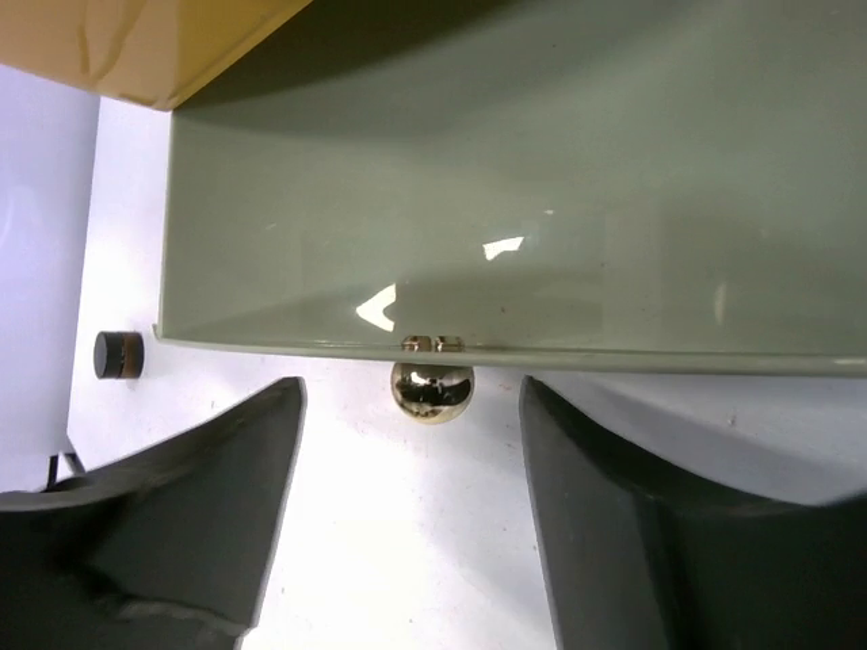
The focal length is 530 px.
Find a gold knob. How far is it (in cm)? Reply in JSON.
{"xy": [434, 386], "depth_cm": 14.0}
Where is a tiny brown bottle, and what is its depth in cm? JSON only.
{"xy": [121, 355], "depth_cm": 49.0}
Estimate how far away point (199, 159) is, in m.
0.20
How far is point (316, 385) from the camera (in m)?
0.29
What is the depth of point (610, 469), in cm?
8.5
